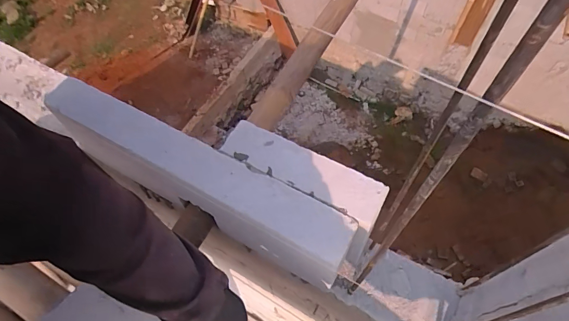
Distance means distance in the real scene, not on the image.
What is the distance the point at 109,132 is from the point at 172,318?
37.2 centimetres

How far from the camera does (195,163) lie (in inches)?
22.94

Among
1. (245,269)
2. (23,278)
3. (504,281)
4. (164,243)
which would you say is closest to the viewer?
(164,243)

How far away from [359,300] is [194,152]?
0.396 m

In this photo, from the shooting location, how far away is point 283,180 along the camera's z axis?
1.850ft

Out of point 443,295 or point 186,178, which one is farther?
point 443,295

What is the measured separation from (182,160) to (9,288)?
1.161 ft

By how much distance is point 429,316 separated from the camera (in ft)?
2.075

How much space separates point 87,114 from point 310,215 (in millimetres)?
417

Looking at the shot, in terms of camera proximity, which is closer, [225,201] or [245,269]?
[225,201]

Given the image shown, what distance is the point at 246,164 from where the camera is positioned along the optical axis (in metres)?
0.582

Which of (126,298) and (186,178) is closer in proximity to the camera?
(126,298)

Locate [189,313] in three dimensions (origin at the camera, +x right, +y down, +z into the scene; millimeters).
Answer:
(-95, 153, 363)

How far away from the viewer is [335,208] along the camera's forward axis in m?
0.540

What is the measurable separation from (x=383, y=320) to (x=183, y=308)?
42.0 centimetres

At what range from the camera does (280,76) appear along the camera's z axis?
2.833 feet

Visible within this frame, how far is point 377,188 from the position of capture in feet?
1.806

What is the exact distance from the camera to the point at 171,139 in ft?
1.976

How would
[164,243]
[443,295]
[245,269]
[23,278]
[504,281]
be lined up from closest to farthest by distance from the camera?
[164,243]
[504,281]
[23,278]
[443,295]
[245,269]

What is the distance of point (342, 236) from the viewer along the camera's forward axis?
1.675 ft

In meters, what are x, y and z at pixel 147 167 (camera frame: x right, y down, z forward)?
(-0.229, 0.012, 0.609)

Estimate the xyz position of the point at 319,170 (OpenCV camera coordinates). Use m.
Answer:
(0.055, 0.015, 0.573)

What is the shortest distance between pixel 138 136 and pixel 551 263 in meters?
0.616
